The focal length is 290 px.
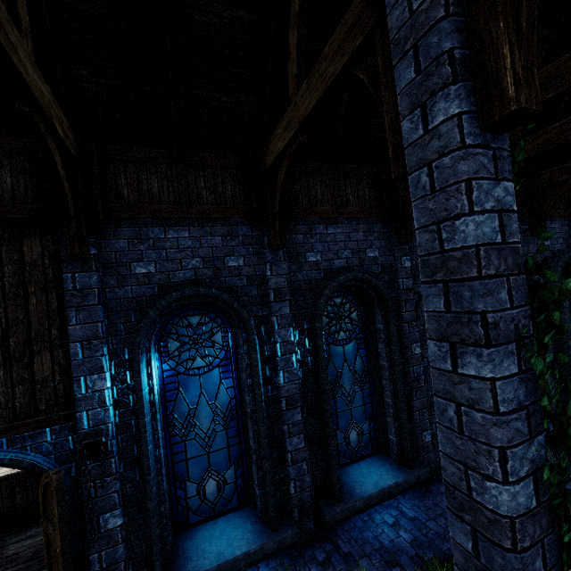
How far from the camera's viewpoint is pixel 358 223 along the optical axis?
6039 millimetres

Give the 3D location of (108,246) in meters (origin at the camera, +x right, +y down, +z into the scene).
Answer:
(-2.65, -0.58, 4.28)

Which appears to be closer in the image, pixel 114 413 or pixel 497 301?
pixel 497 301

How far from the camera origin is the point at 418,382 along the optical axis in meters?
6.31

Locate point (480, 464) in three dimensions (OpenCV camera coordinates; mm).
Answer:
(1194, 1095, 1748)

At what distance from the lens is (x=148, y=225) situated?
4504mm

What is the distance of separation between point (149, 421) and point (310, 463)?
2987mm

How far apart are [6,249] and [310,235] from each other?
462 centimetres

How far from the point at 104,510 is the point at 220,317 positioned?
3158 mm

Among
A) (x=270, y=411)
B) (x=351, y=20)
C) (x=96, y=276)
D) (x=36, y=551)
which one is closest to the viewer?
(x=351, y=20)

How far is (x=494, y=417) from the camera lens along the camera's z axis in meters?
1.67

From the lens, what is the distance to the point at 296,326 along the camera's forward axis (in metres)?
5.36

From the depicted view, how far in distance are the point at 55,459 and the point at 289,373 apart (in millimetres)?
3574

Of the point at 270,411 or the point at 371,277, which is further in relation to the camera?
the point at 371,277

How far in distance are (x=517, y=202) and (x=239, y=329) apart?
28.4 feet

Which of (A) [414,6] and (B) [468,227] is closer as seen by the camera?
(B) [468,227]

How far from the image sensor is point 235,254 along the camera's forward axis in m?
5.00

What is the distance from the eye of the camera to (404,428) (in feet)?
19.2

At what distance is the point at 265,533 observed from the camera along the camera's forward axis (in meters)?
4.66

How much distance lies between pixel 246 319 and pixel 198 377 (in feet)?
4.63

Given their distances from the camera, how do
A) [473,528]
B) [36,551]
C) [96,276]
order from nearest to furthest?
[473,528] < [96,276] < [36,551]

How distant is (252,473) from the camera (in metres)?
5.17

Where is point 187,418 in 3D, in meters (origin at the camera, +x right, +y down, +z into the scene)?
(-1.68, 2.30, 4.91)
